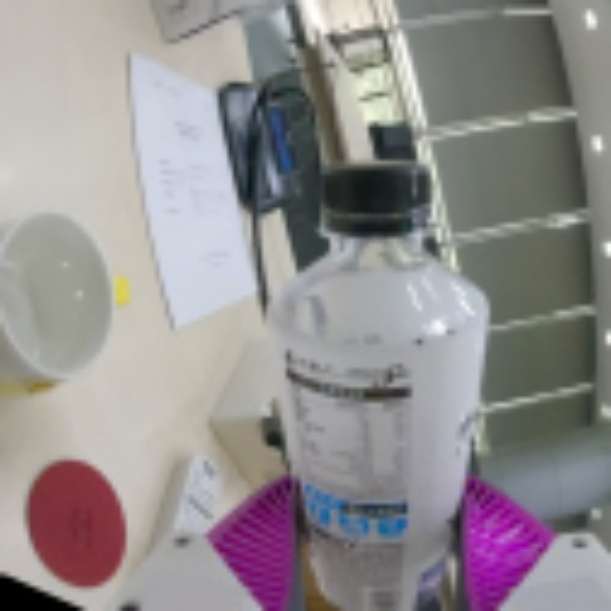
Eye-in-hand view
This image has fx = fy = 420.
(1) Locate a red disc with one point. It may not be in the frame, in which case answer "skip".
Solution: <80, 511>
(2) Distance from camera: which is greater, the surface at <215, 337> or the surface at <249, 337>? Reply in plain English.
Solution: Of the pair the surface at <215, 337> and the surface at <249, 337>, the one farther out is the surface at <249, 337>.
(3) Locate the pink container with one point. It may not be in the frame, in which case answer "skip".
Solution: skip
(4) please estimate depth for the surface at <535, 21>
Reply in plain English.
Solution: Seen from the camera, the surface at <535, 21> lies at a depth of 3.61 metres.
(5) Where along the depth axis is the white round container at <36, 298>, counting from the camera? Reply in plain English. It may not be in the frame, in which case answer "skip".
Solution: Measured from the camera, the white round container at <36, 298> is 0.22 metres away.
